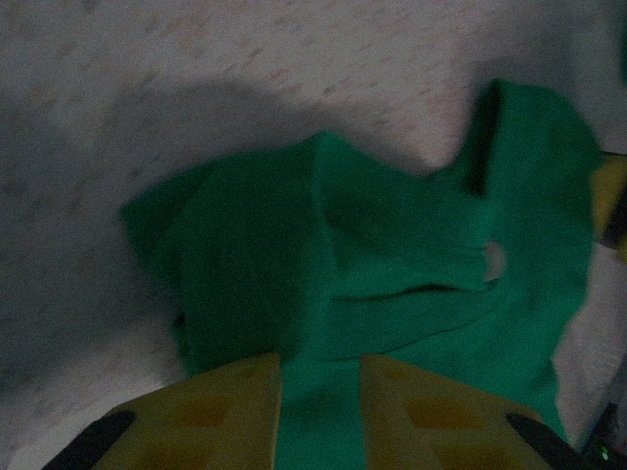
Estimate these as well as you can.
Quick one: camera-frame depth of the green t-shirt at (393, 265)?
around 131 mm

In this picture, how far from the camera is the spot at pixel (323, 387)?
around 132 mm

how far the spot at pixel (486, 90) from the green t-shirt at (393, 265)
around 138 mm

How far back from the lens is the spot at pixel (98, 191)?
around 95 mm

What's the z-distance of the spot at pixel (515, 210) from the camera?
around 208 mm

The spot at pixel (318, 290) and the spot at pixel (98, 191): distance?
around 61 mm

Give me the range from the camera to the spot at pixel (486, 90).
around 210 mm

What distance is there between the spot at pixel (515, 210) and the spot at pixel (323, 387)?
around 147 mm

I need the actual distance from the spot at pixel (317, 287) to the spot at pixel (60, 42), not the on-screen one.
around 83 mm

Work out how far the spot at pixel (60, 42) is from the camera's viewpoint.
around 86 mm

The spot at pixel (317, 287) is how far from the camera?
around 98 mm

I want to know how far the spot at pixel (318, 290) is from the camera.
around 99 mm

